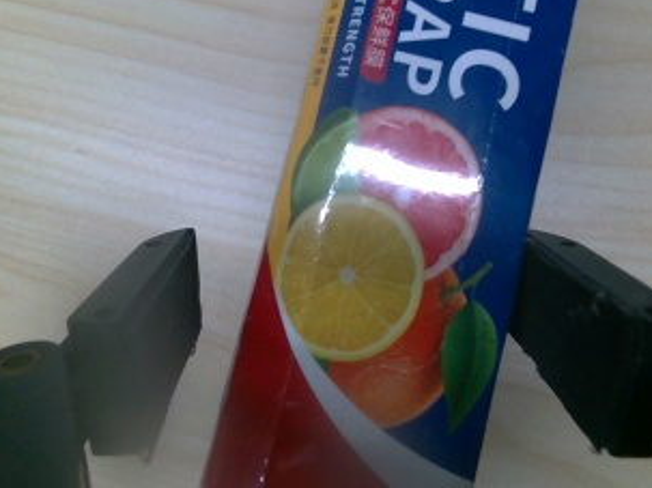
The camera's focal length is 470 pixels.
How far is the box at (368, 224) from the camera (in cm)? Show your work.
Physical size ≈ 4.7 cm
Endpoints: (277, 204), (519, 257)
Size in the image = sqrt((519 - 277)^2 + (257 - 204)^2) = 248 px
Distance from the camera = focal length * physical size / size in the image = 470 * 4.7 / 248 = 8.9 cm
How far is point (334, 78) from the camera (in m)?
0.096
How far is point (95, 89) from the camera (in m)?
0.154
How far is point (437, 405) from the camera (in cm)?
8.8
